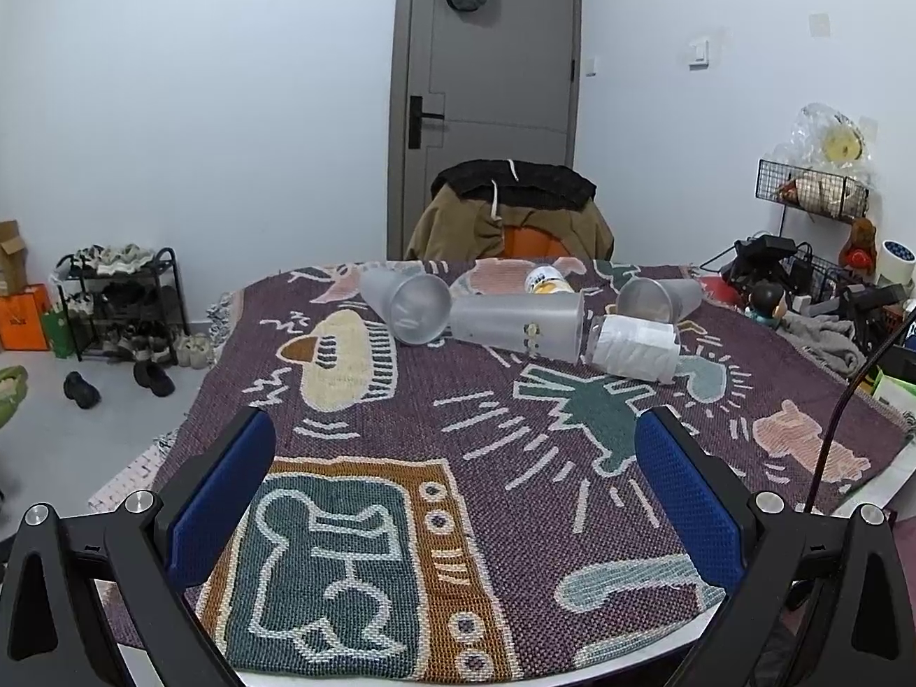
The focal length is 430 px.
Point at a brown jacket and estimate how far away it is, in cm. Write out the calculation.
Location: (454, 231)
Endpoints: (418, 222), (608, 228)
Span in the image = sqrt((608 - 418)**2 + (228 - 222)**2) = 190 px
Physical span ~ 58.2 cm
Depth = focal length * physical span / span in the image = 430 * 58.2 / 190 = 131.7 cm
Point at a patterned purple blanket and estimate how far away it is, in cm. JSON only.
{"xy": [454, 515], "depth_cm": 27.4}
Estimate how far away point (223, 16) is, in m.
1.401
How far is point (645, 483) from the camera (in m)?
0.301
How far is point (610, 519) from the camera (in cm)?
26.9
